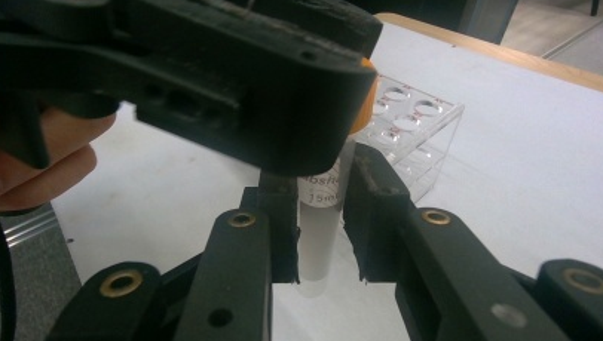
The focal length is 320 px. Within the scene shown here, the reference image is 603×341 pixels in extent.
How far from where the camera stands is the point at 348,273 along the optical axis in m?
0.200

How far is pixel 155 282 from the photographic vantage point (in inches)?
2.22

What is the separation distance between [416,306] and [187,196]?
0.209 metres

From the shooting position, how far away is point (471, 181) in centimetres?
25.8

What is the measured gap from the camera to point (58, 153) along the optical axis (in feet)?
0.381

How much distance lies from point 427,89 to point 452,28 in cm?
126.8

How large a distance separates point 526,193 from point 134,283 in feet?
0.915

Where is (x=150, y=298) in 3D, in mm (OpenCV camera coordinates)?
(-25, 21, 53)

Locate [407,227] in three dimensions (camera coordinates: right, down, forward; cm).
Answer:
(2.4, 1.3, 7.5)

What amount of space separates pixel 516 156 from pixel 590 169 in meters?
0.055

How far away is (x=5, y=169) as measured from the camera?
0.105m

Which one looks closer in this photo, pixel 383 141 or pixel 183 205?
pixel 383 141

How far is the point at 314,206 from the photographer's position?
0.092m

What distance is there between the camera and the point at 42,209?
43.45 inches

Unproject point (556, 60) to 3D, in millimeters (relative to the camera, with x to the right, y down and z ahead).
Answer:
(1602, -696, 2046)

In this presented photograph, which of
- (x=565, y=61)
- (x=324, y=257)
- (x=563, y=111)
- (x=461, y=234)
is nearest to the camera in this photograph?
(x=461, y=234)

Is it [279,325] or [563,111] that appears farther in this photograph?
[563,111]

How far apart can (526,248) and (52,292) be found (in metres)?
1.128

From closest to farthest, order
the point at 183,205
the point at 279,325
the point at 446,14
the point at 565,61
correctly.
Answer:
the point at 279,325 → the point at 183,205 → the point at 446,14 → the point at 565,61

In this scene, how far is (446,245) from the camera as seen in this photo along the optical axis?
0.210ft

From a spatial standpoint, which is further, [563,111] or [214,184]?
[563,111]

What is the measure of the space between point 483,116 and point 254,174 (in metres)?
0.235

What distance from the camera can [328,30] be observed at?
0.083 metres
